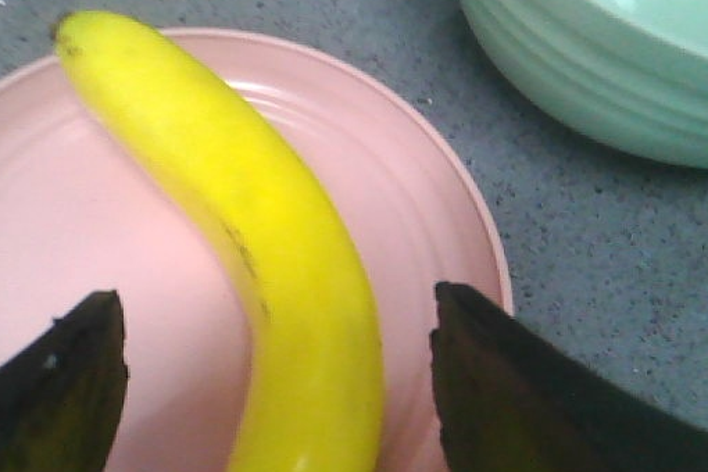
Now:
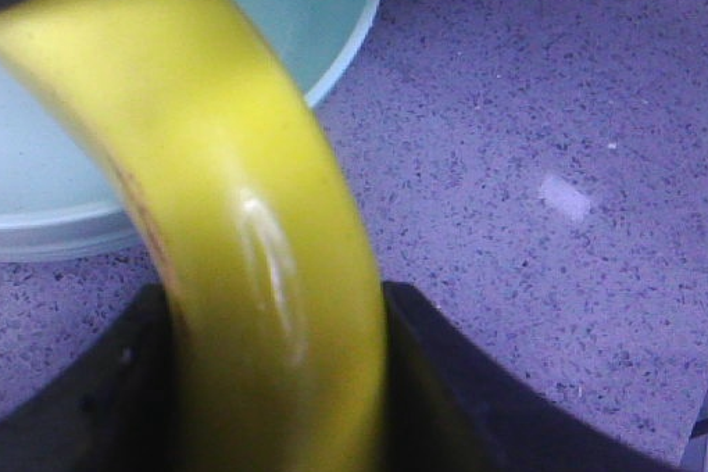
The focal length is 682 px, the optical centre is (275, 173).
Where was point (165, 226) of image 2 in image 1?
moved
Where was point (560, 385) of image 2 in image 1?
out of view
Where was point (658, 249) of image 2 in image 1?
out of view
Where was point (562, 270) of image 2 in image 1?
out of view
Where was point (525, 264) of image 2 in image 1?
out of view
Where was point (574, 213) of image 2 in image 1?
out of view
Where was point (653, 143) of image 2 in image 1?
out of view
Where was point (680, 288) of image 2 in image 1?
out of view
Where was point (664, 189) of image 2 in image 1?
out of view
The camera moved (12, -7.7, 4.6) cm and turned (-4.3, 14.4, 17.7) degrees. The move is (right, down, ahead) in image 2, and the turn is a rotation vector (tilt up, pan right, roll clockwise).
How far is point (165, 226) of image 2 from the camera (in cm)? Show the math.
In image 1: it moved, so can't triangulate
Estimated depth: about 9.2 cm
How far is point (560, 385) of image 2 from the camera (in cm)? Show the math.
In image 1: out of view, so can't triangulate
Estimated depth: about 24.1 cm
